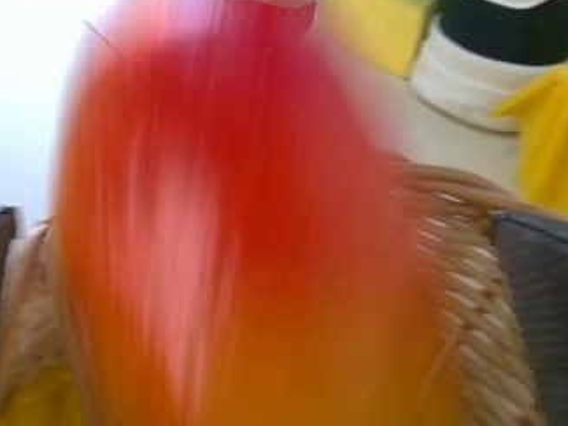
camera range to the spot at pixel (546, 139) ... 0.333 m
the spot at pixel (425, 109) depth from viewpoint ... 0.437 m
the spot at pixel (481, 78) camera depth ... 0.404 m
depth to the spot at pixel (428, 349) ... 0.108 m
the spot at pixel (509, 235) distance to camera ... 0.101 m
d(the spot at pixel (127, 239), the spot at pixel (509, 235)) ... 0.053 m
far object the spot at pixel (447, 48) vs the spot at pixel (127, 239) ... the spot at pixel (447, 48)
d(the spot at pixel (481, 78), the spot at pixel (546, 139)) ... 0.083 m
